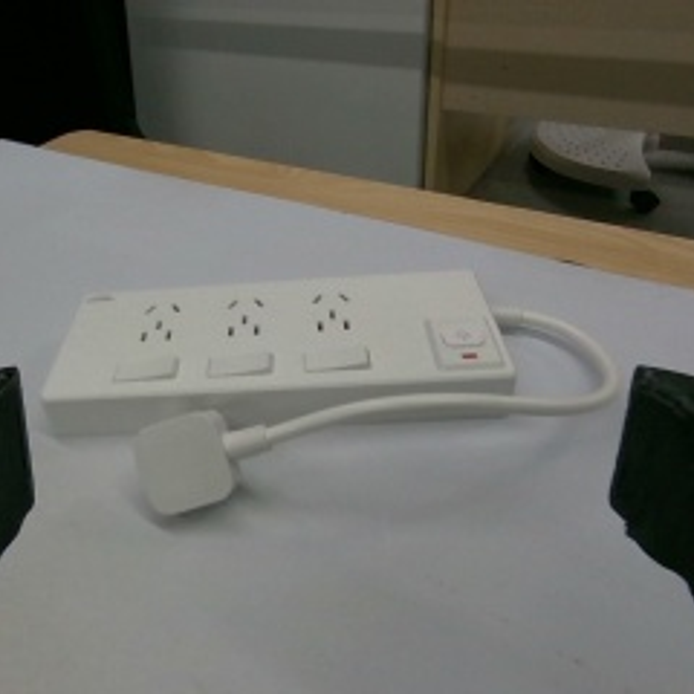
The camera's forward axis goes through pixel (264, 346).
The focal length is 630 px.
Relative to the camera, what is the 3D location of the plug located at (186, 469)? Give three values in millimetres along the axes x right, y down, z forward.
(-31, 48, 246)
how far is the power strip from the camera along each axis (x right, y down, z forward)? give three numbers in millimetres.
(5, 2, 295)
